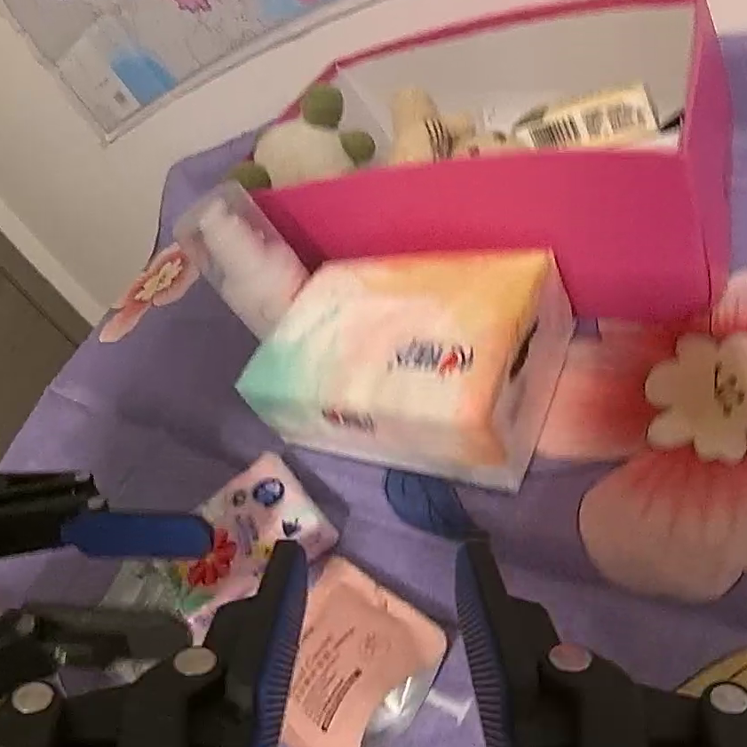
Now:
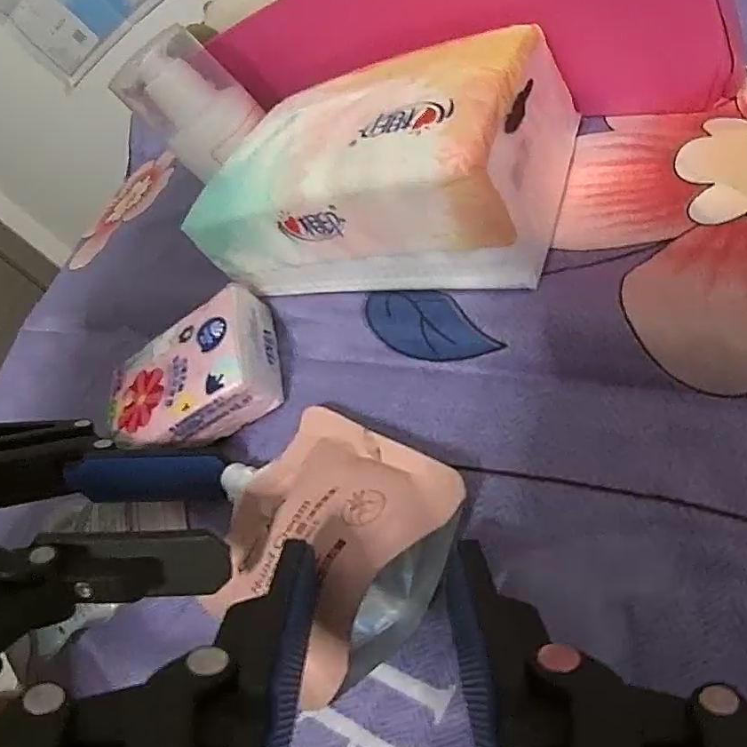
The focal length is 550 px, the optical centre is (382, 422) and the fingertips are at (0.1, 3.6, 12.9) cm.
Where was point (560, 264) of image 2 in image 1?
[539, 470]
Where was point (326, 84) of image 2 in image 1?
[366, 269]
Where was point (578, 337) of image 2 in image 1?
[542, 539]
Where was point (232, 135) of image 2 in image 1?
[279, 294]
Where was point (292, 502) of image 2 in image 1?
[318, 633]
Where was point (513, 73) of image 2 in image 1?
[524, 317]
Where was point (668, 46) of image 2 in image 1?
[656, 278]
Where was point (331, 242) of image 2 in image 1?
[363, 433]
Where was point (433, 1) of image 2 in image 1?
[467, 216]
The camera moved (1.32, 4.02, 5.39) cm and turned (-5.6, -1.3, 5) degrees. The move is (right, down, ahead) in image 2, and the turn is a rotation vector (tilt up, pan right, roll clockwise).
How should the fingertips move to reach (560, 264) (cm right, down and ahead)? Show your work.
Same point in image 1: (539, 470)
Lens distortion: too large to triangulate
Estimated depth ≈ 15.4 cm
Right of the camera ≈ 5.4 cm
Down from the camera ≈ -4.8 cm
From the fingertips = (right, down, depth) − fingertips = (5.4, -4.8, 15.4) − (0.1, 3.6, 12.9) = (5.3, -8.4, 2.5) cm
Would the fingertips close on that exact spot? no
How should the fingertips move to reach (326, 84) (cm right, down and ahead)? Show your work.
Same point in image 1: (366, 269)
Lens distortion: too large to triangulate
Estimated depth ≈ 18.5 cm
Right of the camera ≈ -2.2 cm
Down from the camera ≈ -13.2 cm
From the fingertips = (right, down, depth) − fingertips = (-2.2, -13.2, 18.5) − (0.1, 3.6, 12.9) = (-2.3, -16.8, 5.6) cm
Would the fingertips close on that exact spot? no
